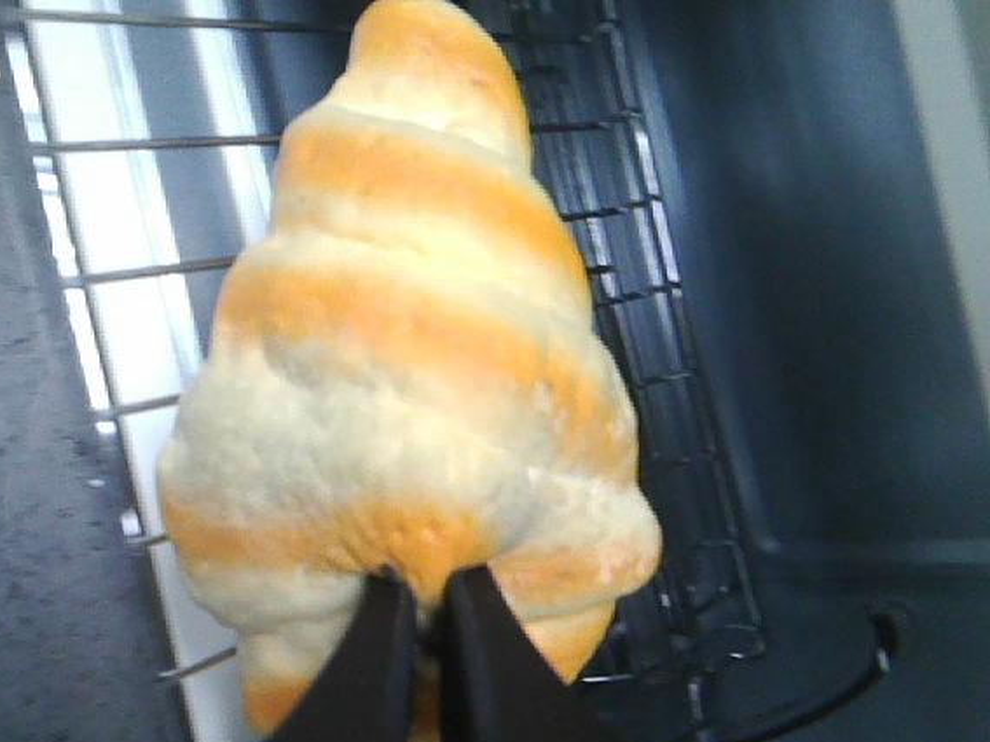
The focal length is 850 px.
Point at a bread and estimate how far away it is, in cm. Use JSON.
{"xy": [405, 402], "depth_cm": 11.0}
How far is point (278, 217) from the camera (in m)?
0.13
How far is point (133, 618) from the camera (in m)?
0.21
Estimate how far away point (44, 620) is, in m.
0.20
